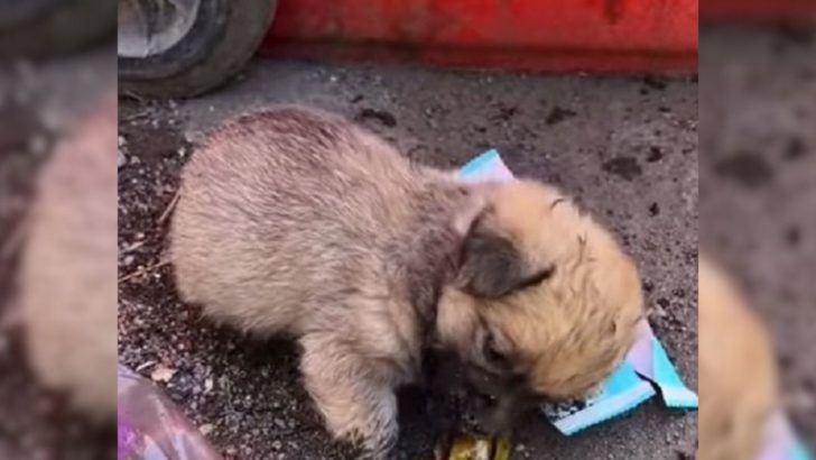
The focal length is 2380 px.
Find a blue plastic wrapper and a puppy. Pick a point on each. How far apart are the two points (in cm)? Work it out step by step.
Blue plastic wrapper: at (628, 377), depth ≈ 129.5 cm
Puppy: at (396, 269), depth ≈ 125.8 cm
Difference in the image plane ≈ 13.9 cm
Depth difference = 129.5 − 125.8 = 3.7 cm
Straight-line distance = √(difference in the image plane² + depth difference²) = √(13.9² + 3.7²) = 14.4 cm
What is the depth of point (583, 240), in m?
1.232
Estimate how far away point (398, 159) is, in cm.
130.3
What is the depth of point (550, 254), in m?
1.209
